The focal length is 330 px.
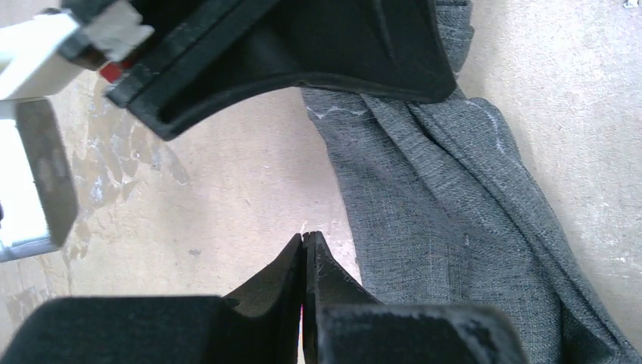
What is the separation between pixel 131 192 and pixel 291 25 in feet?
0.736

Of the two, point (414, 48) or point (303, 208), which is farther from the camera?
point (303, 208)

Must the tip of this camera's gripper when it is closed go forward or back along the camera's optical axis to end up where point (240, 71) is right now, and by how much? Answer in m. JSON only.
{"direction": "back", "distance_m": 0.060}

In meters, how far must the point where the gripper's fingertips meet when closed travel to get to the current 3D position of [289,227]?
0.070

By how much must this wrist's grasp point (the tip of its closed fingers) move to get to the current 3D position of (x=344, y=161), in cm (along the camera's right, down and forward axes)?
(1.8, -3.9, 3.9)

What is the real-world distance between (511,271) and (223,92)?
0.446 feet

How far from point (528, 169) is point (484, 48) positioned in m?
0.067

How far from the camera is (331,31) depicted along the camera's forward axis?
0.105m

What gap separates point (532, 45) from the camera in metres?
0.160

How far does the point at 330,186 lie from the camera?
0.668 feet

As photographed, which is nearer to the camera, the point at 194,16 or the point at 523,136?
the point at 194,16

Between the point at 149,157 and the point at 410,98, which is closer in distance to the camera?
the point at 410,98

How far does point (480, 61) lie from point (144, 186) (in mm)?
248

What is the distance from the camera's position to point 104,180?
268 mm

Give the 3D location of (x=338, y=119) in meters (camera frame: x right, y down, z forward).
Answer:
(0.006, -0.033, 0.163)

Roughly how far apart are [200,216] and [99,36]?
192 mm

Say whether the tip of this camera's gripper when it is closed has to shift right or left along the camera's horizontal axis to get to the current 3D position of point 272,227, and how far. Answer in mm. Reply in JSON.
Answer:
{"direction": "left", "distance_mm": 28}

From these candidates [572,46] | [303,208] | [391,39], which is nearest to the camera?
[391,39]

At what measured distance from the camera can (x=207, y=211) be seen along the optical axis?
0.237 m

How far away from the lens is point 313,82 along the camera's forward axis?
10.2 centimetres

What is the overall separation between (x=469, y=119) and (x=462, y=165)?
20mm

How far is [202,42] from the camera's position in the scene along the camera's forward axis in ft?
0.251

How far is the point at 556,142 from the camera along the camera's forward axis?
6.35 inches

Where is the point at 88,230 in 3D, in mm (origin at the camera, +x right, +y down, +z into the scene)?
(-207, 39, 281)

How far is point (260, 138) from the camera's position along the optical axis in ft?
0.708

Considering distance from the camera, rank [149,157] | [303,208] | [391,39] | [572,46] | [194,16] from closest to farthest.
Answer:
[194,16] < [391,39] < [572,46] < [303,208] < [149,157]

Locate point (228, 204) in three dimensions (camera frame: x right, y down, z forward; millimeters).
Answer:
(-69, 13, 230)
